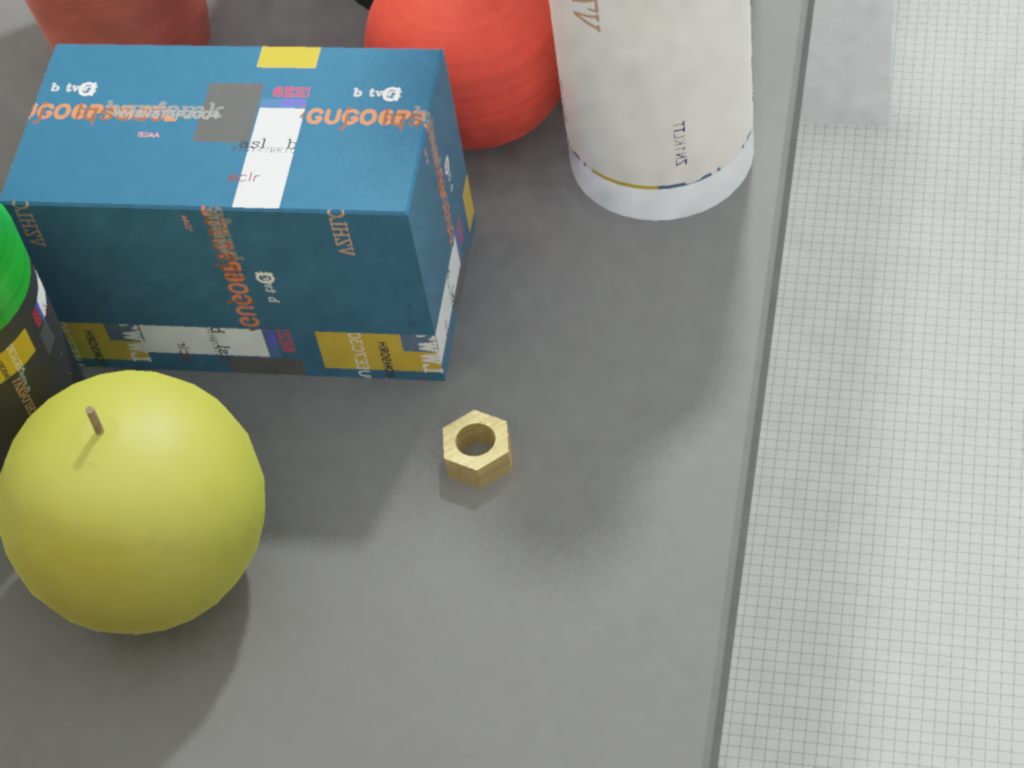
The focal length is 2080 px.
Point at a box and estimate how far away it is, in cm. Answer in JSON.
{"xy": [248, 208], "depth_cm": 59.2}
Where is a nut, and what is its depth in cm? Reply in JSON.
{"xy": [473, 434], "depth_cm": 62.8}
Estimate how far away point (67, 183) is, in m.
0.61
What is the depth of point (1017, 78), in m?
1.66
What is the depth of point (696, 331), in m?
0.65
